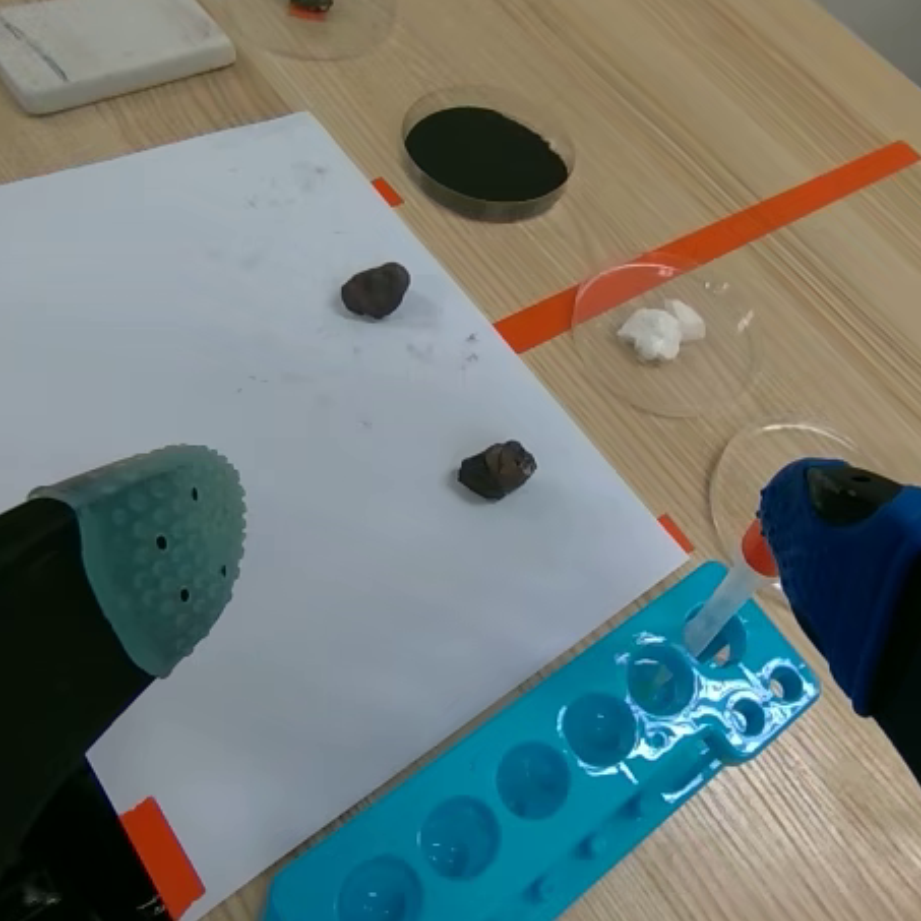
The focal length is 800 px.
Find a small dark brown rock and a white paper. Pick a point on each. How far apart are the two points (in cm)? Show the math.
Small dark brown rock: pixel (501, 468), depth ≈ 30.5 cm
White paper: pixel (131, 305), depth ≈ 32.6 cm
Difference across the image ≈ 16.9 cm
Depth difference = 32.6 − 30.5 = 2.1 cm
Total distance = √(difference across the image² + depth difference²) = √(16.9² + 2.1²) = 17.0 cm
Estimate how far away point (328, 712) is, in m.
0.27
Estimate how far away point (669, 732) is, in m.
0.23
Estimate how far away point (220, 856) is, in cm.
23.8
